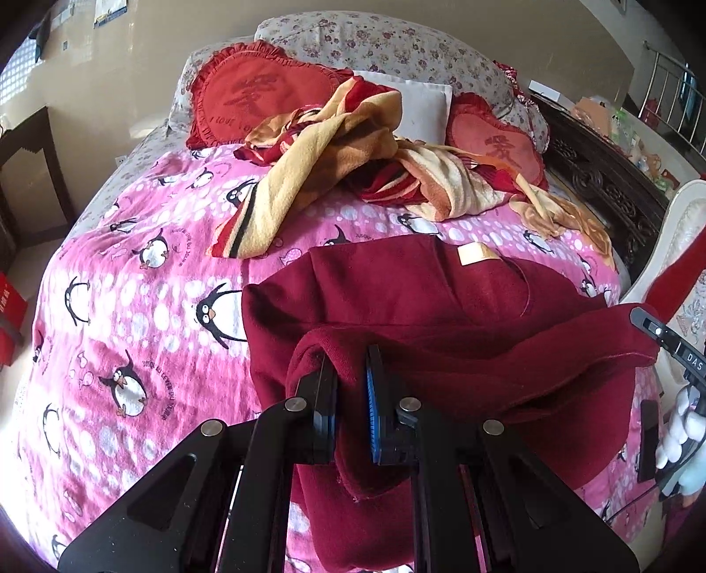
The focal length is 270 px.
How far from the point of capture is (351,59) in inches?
21.82

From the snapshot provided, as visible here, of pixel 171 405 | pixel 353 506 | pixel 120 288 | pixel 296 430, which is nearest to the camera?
pixel 296 430

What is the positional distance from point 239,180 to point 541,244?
0.40 m

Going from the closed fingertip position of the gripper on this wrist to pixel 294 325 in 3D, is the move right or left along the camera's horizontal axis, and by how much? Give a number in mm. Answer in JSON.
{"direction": "left", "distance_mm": 38}

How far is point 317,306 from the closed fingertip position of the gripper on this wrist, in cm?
7.5

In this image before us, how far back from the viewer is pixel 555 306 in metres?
0.22

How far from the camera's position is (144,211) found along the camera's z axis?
0.30 m

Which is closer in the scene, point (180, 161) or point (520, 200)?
point (520, 200)

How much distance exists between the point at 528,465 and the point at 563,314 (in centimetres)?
24.2

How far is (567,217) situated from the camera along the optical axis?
422mm

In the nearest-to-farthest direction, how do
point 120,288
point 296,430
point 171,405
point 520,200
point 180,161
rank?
1. point 296,430
2. point 171,405
3. point 120,288
4. point 520,200
5. point 180,161

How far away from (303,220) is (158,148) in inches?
22.67

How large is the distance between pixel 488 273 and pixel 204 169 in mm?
376

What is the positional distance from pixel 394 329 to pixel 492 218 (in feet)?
0.84

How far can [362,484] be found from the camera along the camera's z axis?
0.286 feet

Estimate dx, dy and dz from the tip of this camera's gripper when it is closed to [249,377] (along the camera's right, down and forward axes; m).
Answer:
(-0.076, 0.034, 0.060)

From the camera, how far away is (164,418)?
154mm

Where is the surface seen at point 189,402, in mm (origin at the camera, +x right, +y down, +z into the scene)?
(-121, 87, 169)

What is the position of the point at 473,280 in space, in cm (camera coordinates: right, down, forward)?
(11.4, -0.8, 23.2)

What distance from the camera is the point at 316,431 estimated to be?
0.236 ft

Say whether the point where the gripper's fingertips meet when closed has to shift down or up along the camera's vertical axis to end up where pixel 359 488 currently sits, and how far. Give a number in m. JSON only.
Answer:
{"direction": "down", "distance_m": 0.045}

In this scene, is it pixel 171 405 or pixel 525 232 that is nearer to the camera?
pixel 171 405

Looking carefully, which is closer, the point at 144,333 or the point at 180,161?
the point at 144,333

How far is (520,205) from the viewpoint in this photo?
0.37m

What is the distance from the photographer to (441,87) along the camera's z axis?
60.5 centimetres

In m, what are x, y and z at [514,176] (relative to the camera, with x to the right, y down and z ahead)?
(0.288, -0.195, 0.380)

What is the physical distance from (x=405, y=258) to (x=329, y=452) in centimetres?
17.8
